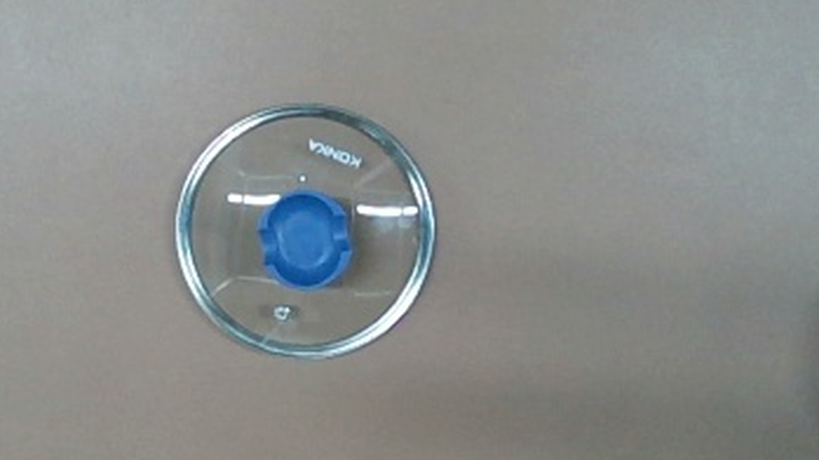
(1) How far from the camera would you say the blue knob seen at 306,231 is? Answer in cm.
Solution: Somewhere near 56.3 centimetres.
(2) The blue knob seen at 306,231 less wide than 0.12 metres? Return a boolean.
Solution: True
